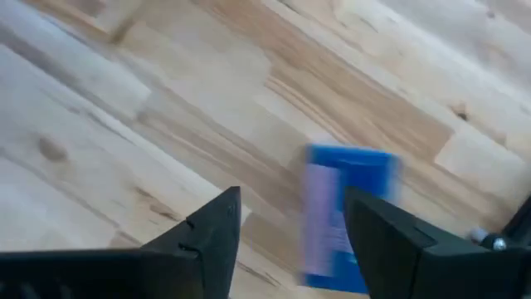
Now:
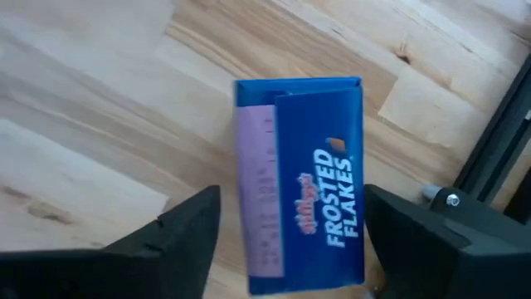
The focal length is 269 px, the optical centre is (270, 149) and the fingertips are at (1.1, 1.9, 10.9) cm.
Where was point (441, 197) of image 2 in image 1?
[489, 241]
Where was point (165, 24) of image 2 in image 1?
[265, 78]
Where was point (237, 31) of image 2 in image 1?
[322, 87]
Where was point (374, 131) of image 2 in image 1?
[428, 175]
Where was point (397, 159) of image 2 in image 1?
[448, 201]
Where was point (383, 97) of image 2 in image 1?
[439, 147]
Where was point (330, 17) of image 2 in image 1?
[399, 78]
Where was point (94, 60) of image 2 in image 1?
[209, 100]
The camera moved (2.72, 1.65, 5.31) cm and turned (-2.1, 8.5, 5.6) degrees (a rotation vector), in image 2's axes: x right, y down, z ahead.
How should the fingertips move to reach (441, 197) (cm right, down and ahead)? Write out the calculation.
Same point in image 1: (489, 241)
Lens distortion: small
With the camera's turn undone = (489, 241) rotated by (2.1, -8.5, -5.6) degrees = (434, 204)
Shift in x = 434 - 441 = -7 px, too small to triangulate
Depth by eye ≈ 20.3 cm
Right of the camera ≈ 13.1 cm
Down from the camera ≈ 3.6 cm
From the fingertips = (right, down, depth) - fingertips = (13.1, 3.6, 20.3) - (1.1, 1.9, 10.9) = (12.0, 1.7, 9.4) cm
Would the fingertips close on that exact spot? no
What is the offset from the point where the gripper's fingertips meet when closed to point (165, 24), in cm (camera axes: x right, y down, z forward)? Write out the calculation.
Same point in image 1: (265, 78)
Lens distortion: small
With the camera's turn undone = (265, 78) rotated by (2.1, -8.5, -5.6) degrees = (217, 69)
Shift in x = 217 - 165 = 52 px
Pixels from centre = 217 - 270 = -53 px
Depth = (focal length * move right - pixels from centre * move ahead) / shift = (269 * 2.72 - (-53) * 5.31) / 52 = (731.68 - (-281.43)) / 52 = 1013.11 / 52 = 19.5 cm
Right of the camera = (x - centre x) * depth / focal length = (165 - 270) * 19.5 / 269 = -7.6 cm
Down from the camera = (y - centre y) * depth / focal length = (24 - 149) * 19.5 / 269 = -9.1 cm
From the fingertips = (right, down, depth) - fingertips = (-7.6, -9.1, 19.5) - (1.1, 1.9, 10.9) = (-8.7, -11.0, 8.6) cm
Would the fingertips close on that exact spot? no
